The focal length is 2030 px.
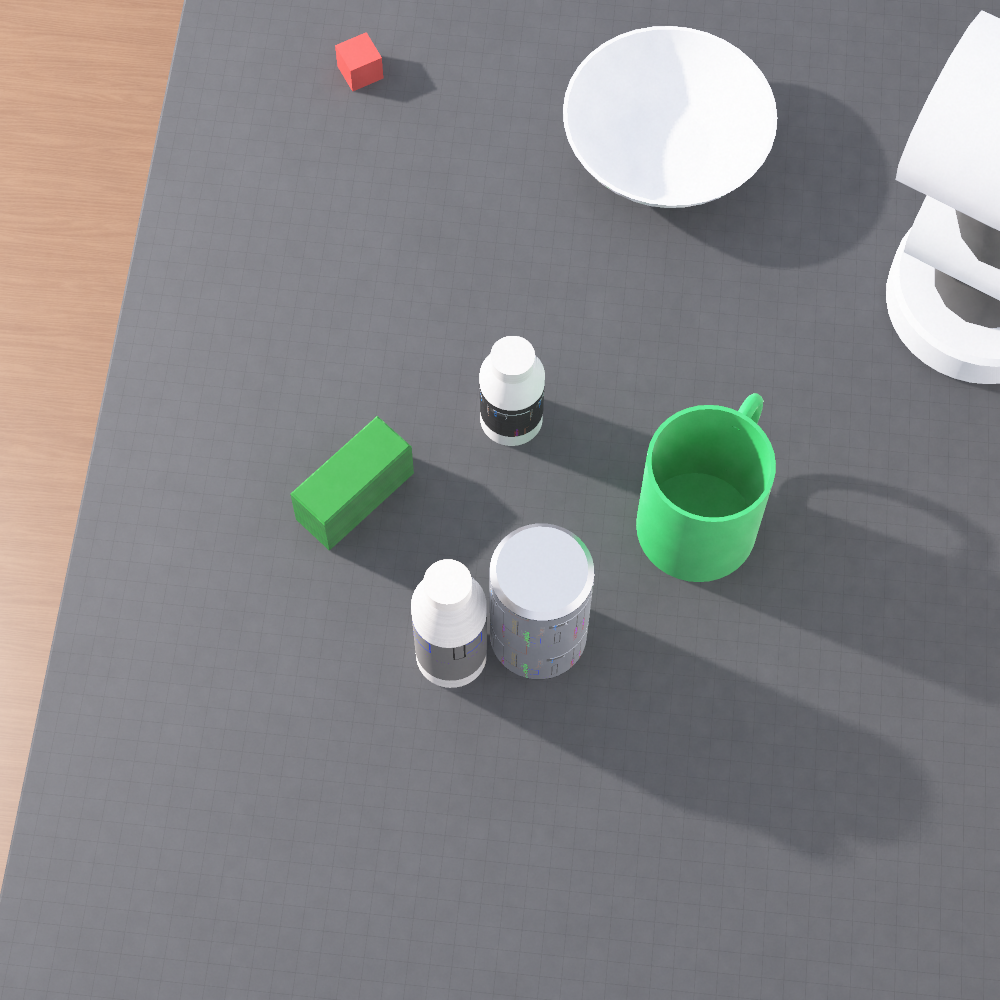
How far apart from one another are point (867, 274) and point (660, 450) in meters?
0.251

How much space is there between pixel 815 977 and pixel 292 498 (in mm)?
467

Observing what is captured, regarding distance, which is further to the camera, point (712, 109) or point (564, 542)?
point (712, 109)

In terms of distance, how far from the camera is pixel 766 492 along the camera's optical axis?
1.318 meters

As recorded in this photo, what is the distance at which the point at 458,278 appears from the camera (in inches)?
59.17

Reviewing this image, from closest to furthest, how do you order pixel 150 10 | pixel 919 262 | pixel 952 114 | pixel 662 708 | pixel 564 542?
1. pixel 952 114
2. pixel 564 542
3. pixel 662 708
4. pixel 919 262
5. pixel 150 10

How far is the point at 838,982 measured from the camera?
51.02 inches

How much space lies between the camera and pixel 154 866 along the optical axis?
132.4 cm

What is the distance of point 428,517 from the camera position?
1425 mm

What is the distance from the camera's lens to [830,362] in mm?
1476

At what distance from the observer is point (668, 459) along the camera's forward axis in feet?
4.589

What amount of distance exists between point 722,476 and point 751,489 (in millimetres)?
33

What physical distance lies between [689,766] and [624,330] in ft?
1.085

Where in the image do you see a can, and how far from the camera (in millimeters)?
(540, 600), 1270 millimeters

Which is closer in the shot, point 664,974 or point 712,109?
point 664,974

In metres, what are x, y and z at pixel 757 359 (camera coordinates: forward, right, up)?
(1.477, 0.187, 0.102)

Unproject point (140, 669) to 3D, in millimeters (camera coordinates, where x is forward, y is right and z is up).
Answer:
(1379, -244, -115)

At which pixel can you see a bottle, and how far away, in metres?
[449,625], 1.280 metres

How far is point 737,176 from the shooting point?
1509mm
